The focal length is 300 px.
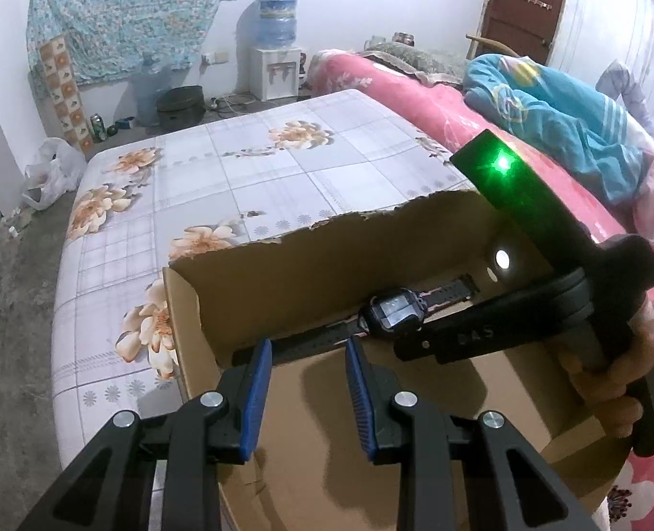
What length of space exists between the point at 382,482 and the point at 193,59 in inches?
79.99

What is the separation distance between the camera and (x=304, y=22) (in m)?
1.421

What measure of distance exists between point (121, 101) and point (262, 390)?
2.018 meters

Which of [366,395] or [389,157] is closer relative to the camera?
[366,395]

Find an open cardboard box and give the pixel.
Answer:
(259, 279)

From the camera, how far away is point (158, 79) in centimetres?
125.4

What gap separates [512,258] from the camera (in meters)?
0.264

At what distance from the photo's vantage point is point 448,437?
0.205 ft

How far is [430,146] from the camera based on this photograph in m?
0.424

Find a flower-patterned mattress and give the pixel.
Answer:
(211, 179)

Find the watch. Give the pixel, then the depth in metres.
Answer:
(391, 314), 0.230 metres

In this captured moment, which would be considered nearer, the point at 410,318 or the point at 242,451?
the point at 242,451

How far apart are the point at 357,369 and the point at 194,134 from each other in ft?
1.614

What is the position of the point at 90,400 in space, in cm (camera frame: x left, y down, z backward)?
(19.3, 11.1, -16.6)

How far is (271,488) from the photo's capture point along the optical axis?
0.154 m

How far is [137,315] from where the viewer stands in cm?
22.3

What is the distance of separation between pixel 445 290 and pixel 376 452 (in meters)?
0.224

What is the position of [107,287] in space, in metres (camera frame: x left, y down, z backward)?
(0.219, 0.021, -0.235)

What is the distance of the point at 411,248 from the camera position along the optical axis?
0.712 feet
